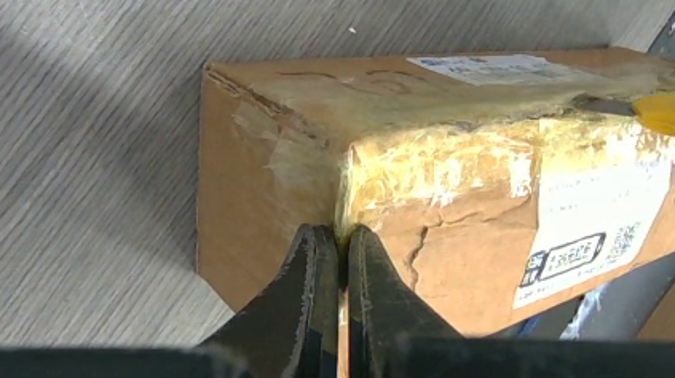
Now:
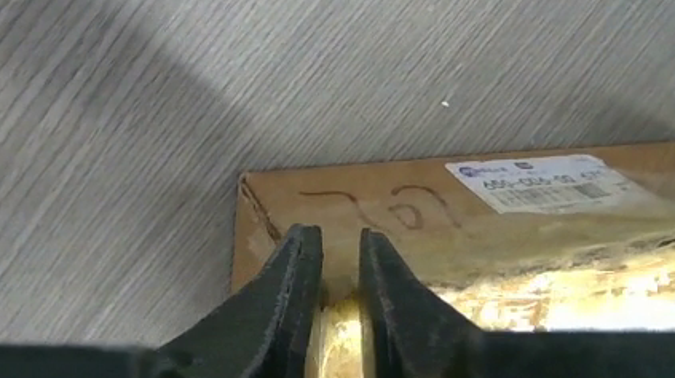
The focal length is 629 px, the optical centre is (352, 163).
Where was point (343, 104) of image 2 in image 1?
[246, 23]
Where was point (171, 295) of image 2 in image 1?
[51, 257]
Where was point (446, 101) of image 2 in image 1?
[353, 27]
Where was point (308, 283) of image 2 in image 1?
on the gripper
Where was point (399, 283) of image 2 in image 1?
on the gripper
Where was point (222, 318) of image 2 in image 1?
on the gripper
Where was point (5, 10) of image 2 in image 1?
out of view
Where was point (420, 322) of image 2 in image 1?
on the gripper
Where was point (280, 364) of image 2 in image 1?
on the gripper
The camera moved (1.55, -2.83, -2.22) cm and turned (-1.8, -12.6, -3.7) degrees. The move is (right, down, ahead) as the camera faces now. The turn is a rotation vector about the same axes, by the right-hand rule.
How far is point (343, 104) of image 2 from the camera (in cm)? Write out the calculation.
Match in image 1: (246, 23)
Lens distortion: small
Without the rotation = (246, 23) rotated by (1.8, 12.6, 3.7) degrees = (395, 2)
Shift in y = 2 − 104 = -102 px
Pixels from centre = 2 − 163 = -161 px
Depth = (focal length × move down − pixels from centre × move ahead) / shift = (629 × (-2.83) − (-161) × (-2.22)) / (-102) = (-1780.07 − 357.42) / (-102) = -2137.49 / (-102) = 21.0 cm
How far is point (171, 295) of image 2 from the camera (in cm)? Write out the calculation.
Match in image 1: (51, 257)
Lens distortion: small
Without the rotation = (51, 257) rotated by (1.8, 12.6, 3.7) degrees = (204, 217)
Shift in y = 217 − 295 = -78 px
Pixels from centre = 217 − 163 = 54 px
Depth = (focal length × move down − pixels from centre × move ahead) / shift = (629 × (-2.83) − 54 × (-2.22)) / (-78) = (-1780.07 − (-119.88)) / (-78) = -1660.19 / (-78) = 21.3 cm
